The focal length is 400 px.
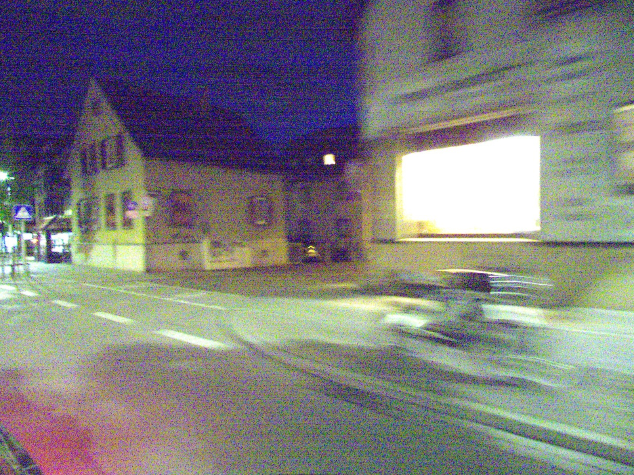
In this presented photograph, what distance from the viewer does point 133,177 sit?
1786 centimetres

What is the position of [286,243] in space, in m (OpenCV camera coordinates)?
(-1.86, 0.32, 23.62)

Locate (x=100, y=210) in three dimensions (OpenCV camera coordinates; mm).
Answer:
(-11257, -1373, 20321)

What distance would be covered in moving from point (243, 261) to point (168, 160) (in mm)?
6223

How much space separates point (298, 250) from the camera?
975 inches

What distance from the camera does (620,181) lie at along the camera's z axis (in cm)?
657

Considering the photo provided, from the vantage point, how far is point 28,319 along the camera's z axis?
776cm

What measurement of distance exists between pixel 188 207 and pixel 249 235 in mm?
3919

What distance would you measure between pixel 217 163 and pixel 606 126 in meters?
16.4

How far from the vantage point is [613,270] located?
6.64m

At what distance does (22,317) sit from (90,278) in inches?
362

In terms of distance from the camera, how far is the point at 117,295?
11.2 metres

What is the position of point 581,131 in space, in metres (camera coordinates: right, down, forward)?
(4.56, -1.78, 6.91)

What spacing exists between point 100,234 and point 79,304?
12.1m

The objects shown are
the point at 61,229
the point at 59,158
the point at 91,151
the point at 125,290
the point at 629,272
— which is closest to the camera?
the point at 629,272

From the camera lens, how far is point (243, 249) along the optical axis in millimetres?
20774

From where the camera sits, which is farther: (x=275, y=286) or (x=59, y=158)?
(x=59, y=158)

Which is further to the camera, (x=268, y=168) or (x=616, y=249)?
(x=268, y=168)

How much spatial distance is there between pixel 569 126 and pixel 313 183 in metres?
26.6

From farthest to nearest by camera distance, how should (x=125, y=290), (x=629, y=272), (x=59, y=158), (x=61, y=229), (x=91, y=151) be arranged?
1. (x=59, y=158)
2. (x=61, y=229)
3. (x=91, y=151)
4. (x=125, y=290)
5. (x=629, y=272)

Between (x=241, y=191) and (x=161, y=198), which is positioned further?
(x=241, y=191)

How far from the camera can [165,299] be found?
10.3 metres

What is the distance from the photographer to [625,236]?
6536mm
